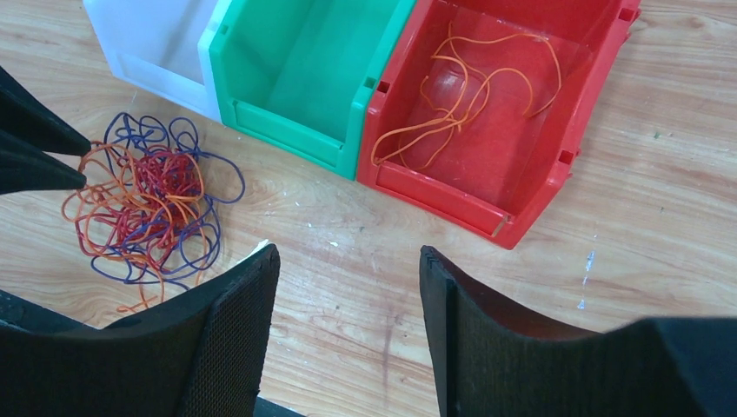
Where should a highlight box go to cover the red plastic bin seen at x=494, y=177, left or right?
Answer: Right.
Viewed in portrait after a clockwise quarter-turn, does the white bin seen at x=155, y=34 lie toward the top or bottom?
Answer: Top.
